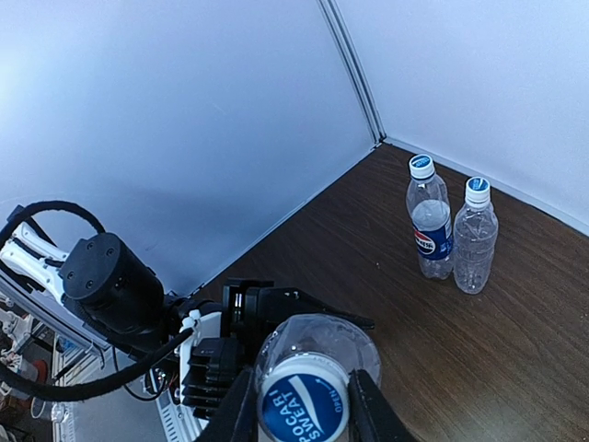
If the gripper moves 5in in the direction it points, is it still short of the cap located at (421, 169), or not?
yes
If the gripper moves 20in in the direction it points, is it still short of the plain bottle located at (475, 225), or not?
no
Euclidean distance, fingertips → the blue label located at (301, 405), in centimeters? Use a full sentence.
The blue label located at (301, 405) lies roughly 1.3cm from the fingertips.
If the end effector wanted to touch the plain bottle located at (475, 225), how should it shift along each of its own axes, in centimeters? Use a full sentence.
Using the gripper's own axes, the move from the fingertips to the plain bottle located at (475, 225) is 21.5cm right, 5.8cm down and 25.1cm forward.
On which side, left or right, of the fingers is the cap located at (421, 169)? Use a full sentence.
In the photo, the cap located at (421, 169) is found to the right of the gripper.
